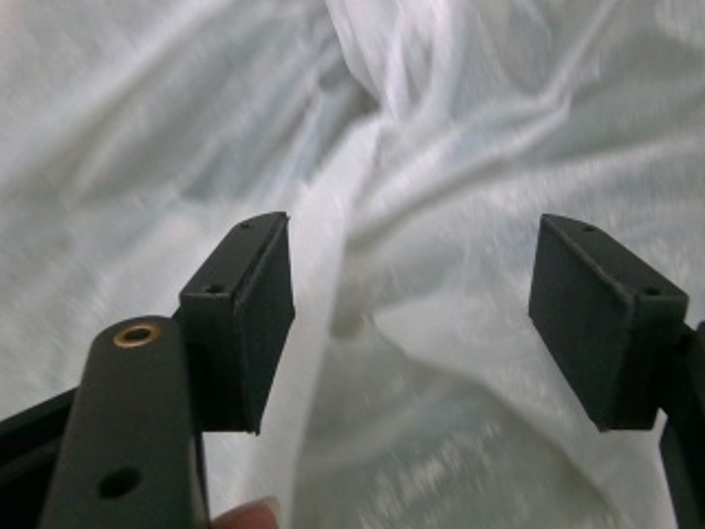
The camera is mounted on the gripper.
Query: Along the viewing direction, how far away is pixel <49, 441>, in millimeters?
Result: Depth: 74 millimeters.
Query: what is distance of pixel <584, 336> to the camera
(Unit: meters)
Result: Estimated at 0.086 meters.
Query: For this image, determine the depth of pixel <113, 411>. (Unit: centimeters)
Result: Close to 6.1 centimeters.
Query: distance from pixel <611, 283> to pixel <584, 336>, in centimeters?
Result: I get 1.3 centimeters.
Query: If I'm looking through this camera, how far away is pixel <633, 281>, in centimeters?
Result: It's about 7.7 centimeters away.
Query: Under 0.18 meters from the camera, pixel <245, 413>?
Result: Yep
